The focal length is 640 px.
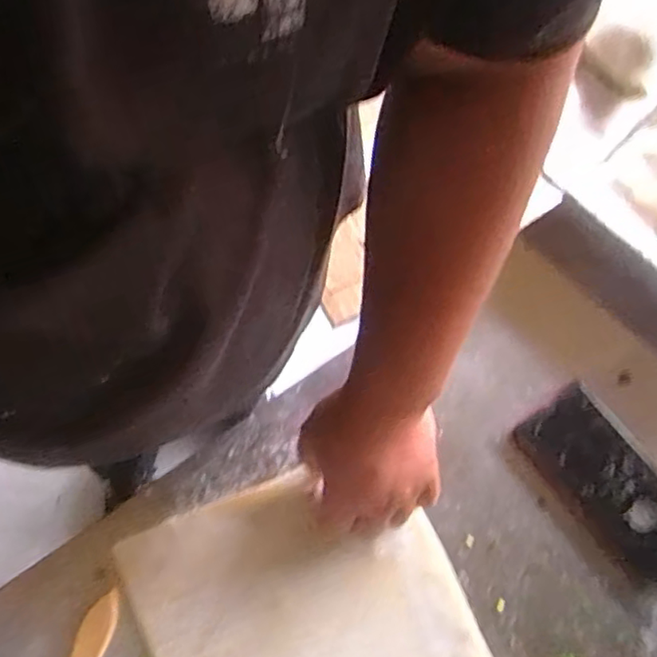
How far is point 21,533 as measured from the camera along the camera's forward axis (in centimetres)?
118.8

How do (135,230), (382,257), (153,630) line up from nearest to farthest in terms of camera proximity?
(135,230)
(382,257)
(153,630)

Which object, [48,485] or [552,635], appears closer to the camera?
[552,635]

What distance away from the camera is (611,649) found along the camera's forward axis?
1.626 feet

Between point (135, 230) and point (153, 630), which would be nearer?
point (135, 230)

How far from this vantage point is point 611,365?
639 millimetres

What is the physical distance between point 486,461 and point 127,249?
14.56 inches

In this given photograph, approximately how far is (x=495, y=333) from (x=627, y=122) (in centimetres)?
22.2

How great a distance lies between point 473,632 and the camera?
1.603ft

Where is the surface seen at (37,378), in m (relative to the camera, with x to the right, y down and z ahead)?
(-0.138, 0.024, 0.289)

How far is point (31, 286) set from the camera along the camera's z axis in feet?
0.92

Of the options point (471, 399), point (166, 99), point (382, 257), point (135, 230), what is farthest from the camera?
point (471, 399)

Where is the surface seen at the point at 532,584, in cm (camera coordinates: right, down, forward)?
(16.1, 20.4, 50.4)

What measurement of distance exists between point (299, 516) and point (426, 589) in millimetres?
115

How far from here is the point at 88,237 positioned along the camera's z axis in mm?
266

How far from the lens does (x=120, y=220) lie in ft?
0.85

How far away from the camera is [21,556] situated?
3.847 ft

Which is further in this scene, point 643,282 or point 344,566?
point 643,282

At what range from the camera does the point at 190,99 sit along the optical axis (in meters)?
0.23

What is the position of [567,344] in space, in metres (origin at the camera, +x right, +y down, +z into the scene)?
(0.238, 0.019, 0.673)

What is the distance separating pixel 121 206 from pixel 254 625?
0.36 m

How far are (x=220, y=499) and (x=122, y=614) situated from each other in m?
0.12

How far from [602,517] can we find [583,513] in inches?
0.56
